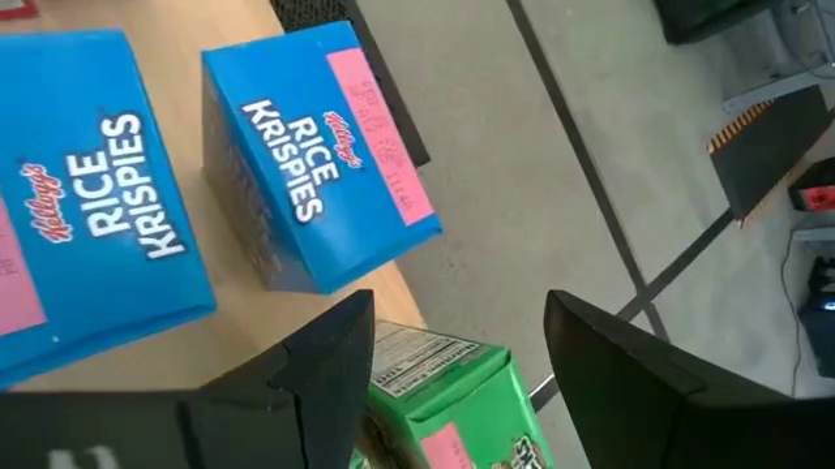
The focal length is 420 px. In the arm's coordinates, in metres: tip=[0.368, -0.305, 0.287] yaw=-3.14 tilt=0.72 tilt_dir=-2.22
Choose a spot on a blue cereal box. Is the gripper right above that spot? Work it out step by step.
Blue cereal box: at (106, 282)
Where the gripper would land: (427, 309)
Error right in the image ~ -0.079 m
Error up in the image ~ 0.004 m
Image right, in the arm's axes = (cos(yaw), sin(yaw)) = (cos(-3.14), sin(-3.14)) = (-1.000, -0.002)
Image up, in the arm's axes = (-sin(yaw), cos(yaw)) = (0.002, -1.000)
Move = error right * image right + error up * image up = -0.079 * (-1.000, -0.002) + 0.004 * (0.002, -1.000) = (0.079, -0.004) m
New position = tip + move = (0.368, -0.305) + (0.079, -0.004) = (0.447, -0.309) m
Distance to move = sqrt(0.079**2 + (-0.004)**2) = 0.079 m
Lined up (within 0.02 m)? 0.079 >= 0.02, so no
